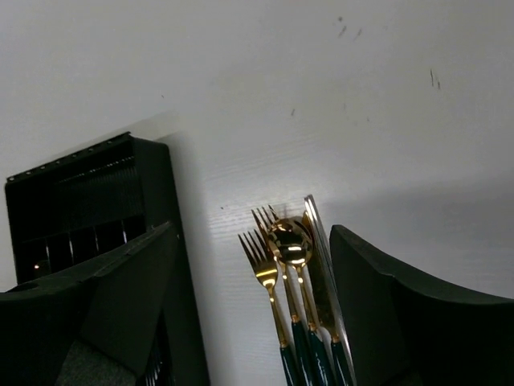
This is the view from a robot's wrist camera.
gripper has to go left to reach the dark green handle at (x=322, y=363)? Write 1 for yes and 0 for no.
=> 0
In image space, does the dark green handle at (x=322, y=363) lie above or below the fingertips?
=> below
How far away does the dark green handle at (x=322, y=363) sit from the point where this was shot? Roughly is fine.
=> 273mm
